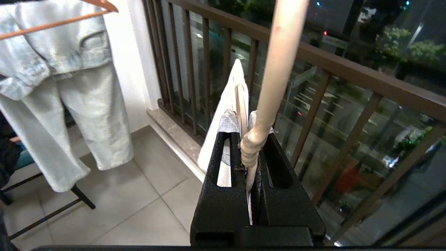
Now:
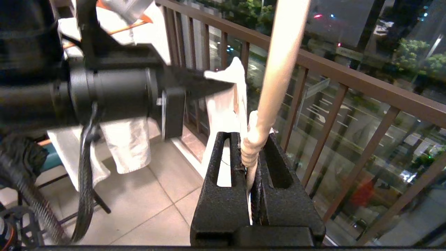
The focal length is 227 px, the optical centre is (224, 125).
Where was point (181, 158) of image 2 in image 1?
[167, 150]
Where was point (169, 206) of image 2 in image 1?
[156, 199]
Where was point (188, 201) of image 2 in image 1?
[175, 193]
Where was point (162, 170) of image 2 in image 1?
[147, 163]
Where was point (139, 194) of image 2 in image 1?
[124, 188]
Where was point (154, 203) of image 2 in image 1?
[141, 196]
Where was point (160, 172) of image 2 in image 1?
[146, 165]
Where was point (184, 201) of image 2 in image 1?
[171, 194]
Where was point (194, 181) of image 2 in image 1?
[181, 173]
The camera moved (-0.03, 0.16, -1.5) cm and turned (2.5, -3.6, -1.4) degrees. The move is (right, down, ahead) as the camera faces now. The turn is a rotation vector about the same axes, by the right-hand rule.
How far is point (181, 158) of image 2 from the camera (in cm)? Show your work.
Match in image 1: (167, 150)
Lens distortion: small
Without the rotation = (167, 150) rotated by (-2.5, 3.6, 1.4) degrees = (181, 158)
Disparity in x = 181 - 181 = 0 px, too small to triangulate
Estimated depth: about 170.8 cm
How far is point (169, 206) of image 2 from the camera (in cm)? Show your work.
Match in image 1: (156, 199)
Lens distortion: small
Without the rotation = (156, 199) rotated by (-2.5, 3.6, 1.4) degrees = (168, 207)
Disparity in x = 168 - 169 = -1 px, too small to triangulate
Estimated depth: about 144.4 cm
